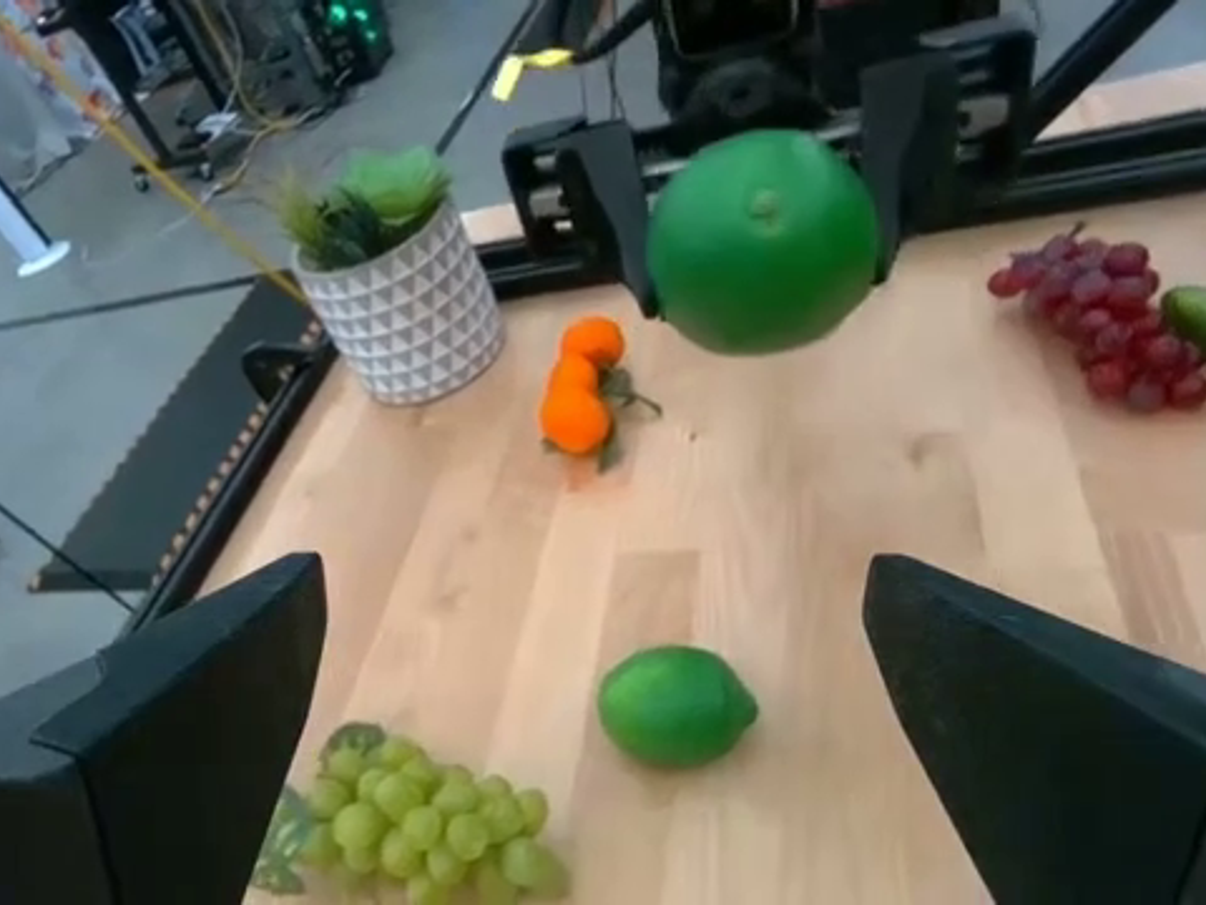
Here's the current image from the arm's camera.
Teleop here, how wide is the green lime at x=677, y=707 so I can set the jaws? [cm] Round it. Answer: 7cm
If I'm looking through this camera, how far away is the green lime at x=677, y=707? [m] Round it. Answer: 0.35m
